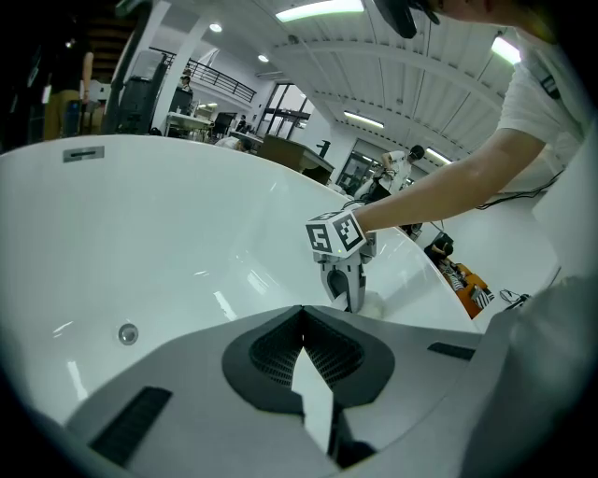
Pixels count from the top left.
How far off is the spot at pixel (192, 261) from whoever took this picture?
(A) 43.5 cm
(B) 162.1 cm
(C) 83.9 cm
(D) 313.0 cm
(A) 43.5 cm
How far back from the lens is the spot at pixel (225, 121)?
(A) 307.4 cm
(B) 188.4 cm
(A) 307.4 cm
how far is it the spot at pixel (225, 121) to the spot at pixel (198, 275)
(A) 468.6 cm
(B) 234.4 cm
(A) 468.6 cm
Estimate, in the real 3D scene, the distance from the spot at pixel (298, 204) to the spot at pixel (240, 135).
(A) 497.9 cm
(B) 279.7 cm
(B) 279.7 cm
